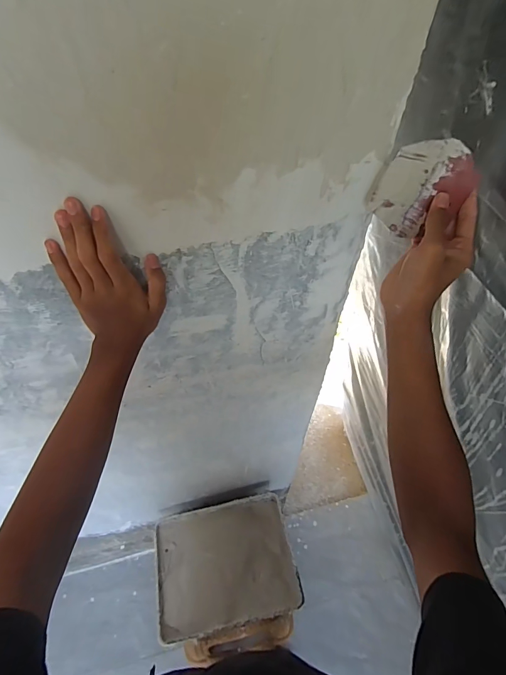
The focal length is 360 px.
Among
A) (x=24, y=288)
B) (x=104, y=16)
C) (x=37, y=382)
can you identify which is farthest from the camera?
(x=37, y=382)

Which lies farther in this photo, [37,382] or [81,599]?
[81,599]

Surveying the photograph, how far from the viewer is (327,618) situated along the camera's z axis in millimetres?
1217

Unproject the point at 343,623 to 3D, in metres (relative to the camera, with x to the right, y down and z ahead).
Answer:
(0.299, 0.948, 1.205)

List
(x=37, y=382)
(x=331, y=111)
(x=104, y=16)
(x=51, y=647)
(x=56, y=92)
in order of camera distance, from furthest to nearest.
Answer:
1. (x=51, y=647)
2. (x=37, y=382)
3. (x=331, y=111)
4. (x=56, y=92)
5. (x=104, y=16)

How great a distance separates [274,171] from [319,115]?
6.1 centimetres

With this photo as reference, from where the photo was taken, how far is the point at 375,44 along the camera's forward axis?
0.950 feet

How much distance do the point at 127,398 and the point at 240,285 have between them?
280 mm

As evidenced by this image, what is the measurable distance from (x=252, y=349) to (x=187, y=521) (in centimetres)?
68.2

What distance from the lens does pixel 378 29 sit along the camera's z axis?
283mm

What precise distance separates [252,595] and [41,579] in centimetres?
72.5

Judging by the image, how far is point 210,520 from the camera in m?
1.008

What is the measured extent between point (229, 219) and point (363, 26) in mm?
190

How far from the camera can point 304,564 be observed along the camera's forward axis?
4.401ft

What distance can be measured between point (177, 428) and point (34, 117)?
1.756 ft

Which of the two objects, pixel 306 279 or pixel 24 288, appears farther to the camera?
pixel 306 279

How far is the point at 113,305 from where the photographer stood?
39.4cm

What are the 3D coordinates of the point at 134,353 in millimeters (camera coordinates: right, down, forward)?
(-143, 19, 436)

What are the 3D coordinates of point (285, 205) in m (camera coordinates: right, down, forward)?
(0.034, -0.140, 0.384)

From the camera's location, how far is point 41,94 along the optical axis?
26.9cm

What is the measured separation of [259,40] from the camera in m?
0.276

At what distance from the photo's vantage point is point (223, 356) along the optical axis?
1.834ft

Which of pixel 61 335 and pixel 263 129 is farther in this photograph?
pixel 61 335
